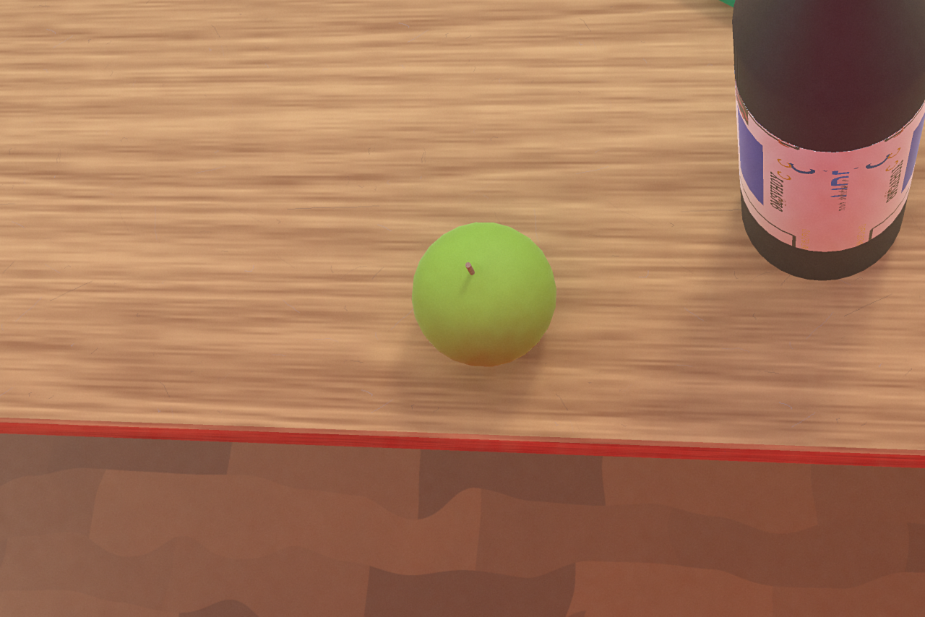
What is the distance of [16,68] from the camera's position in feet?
2.825

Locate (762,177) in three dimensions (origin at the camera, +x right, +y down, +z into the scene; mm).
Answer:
(125, -55, 656)

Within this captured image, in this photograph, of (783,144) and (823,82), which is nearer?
(823,82)

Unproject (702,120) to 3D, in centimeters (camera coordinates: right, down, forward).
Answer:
(11.8, -9.3, 77.7)

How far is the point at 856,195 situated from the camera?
0.643 metres

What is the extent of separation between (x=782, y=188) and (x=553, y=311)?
0.131 metres

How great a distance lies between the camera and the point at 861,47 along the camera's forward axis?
21.45 inches

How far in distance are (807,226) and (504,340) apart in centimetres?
14.3

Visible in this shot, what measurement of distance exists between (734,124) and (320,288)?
22.0 cm

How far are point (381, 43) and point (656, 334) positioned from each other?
0.217 metres

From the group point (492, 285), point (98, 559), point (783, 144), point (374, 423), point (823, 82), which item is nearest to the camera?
point (823, 82)

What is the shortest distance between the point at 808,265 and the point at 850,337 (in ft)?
0.130

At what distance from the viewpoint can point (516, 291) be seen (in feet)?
2.316

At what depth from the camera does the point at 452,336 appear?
0.713 m

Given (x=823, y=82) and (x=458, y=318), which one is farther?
(x=458, y=318)

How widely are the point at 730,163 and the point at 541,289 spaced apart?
0.125m

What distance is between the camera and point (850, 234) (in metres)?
0.685

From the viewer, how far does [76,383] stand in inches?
31.30

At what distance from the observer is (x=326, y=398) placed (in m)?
0.768

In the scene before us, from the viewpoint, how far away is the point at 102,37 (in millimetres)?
857

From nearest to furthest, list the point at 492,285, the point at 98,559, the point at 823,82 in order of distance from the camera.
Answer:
the point at 823,82 < the point at 492,285 < the point at 98,559

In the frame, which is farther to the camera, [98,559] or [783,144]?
[98,559]

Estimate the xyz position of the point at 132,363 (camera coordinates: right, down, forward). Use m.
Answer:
(-0.166, 0.028, 0.793)
